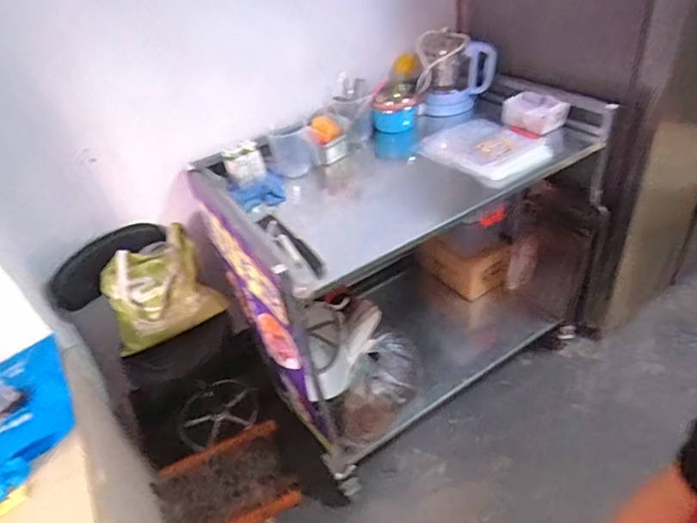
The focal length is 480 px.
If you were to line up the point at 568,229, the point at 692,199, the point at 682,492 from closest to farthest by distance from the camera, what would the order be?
the point at 682,492
the point at 568,229
the point at 692,199

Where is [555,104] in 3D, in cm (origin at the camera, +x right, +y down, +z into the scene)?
(57.7, -43.8, 133.2)

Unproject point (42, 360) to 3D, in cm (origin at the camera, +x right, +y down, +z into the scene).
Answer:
(-71.4, 23.2, 111.5)

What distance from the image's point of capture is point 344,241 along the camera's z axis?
1.60 metres

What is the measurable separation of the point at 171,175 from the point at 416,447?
1204mm

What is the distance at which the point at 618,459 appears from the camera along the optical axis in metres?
1.55

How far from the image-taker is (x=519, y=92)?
1.45 m

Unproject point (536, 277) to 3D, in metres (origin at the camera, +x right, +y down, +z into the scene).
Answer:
(0.746, 0.063, 1.898)

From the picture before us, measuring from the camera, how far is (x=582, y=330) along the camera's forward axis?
1798 mm

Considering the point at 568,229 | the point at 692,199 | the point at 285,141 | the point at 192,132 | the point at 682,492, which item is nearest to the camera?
the point at 682,492

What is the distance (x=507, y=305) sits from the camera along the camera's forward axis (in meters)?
1.91

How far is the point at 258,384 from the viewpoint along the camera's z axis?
1.73 metres

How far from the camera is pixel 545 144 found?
1.28 metres

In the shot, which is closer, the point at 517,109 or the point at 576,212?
the point at 517,109

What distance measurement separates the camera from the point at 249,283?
3.917ft

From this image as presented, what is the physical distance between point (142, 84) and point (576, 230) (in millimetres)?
1535

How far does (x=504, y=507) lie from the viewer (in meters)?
1.45

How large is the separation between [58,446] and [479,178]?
112.7 centimetres

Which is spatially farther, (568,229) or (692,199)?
(692,199)

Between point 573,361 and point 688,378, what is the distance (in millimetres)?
384

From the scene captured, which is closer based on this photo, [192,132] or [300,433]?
[192,132]

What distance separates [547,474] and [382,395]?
0.62 m

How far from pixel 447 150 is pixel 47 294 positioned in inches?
46.95
